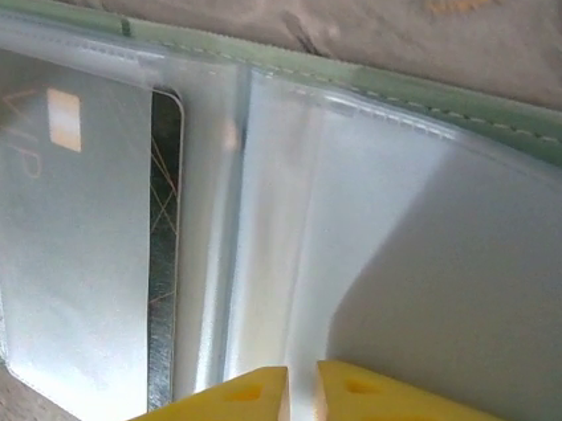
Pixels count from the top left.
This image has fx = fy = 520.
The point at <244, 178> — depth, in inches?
~3.7 in

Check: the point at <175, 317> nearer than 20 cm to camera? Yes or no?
yes

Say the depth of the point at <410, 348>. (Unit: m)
~0.085 m

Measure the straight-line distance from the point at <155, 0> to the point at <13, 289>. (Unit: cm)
~9.2 cm

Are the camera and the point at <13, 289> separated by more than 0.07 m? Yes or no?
yes

